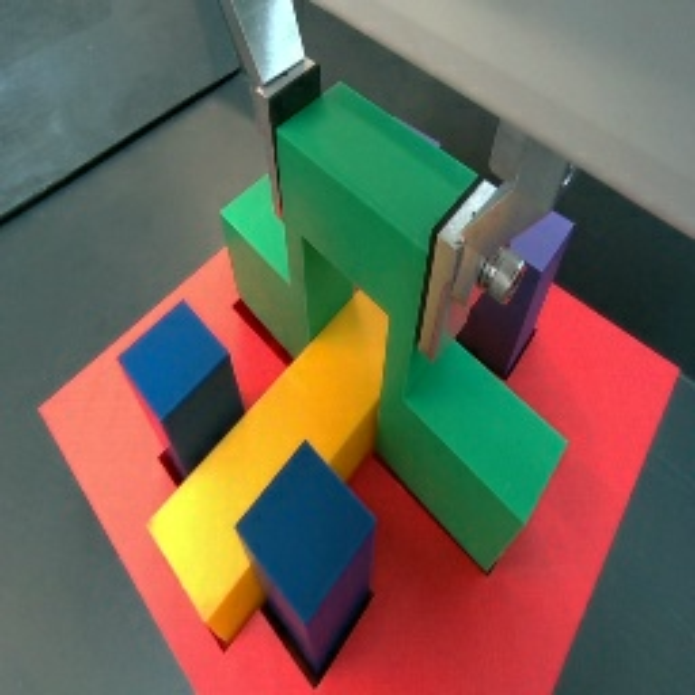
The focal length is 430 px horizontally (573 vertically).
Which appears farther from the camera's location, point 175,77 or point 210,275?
point 175,77

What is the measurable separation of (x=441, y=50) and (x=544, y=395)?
0.538 ft

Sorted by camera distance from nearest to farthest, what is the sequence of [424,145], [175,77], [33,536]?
1. [424,145]
2. [33,536]
3. [175,77]

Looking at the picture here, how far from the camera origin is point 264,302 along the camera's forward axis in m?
0.204

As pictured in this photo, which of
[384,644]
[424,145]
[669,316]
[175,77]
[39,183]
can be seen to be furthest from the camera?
[175,77]

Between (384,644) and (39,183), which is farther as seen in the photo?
(39,183)

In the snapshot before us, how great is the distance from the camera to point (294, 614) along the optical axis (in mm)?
118

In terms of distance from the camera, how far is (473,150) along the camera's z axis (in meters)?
0.325

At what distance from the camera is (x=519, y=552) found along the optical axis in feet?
0.567

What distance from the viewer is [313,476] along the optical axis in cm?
13.0

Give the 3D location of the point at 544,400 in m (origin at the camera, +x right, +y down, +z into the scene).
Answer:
(0.100, 0.020, 0.206)

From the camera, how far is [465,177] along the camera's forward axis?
12.0 cm

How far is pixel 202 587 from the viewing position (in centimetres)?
14.3

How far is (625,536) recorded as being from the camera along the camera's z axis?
227mm

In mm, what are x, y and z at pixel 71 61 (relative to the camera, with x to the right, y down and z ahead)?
(-246, -197, 385)

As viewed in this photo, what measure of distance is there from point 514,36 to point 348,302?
5.34 inches

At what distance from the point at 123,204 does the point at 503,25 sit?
1.225 ft

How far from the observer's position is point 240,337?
0.228 meters

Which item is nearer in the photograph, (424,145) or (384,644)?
(424,145)

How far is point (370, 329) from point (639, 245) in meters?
0.195

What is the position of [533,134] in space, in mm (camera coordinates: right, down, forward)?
(33, -27, 72)

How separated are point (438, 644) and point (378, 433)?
0.064m

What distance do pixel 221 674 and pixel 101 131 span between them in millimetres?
386
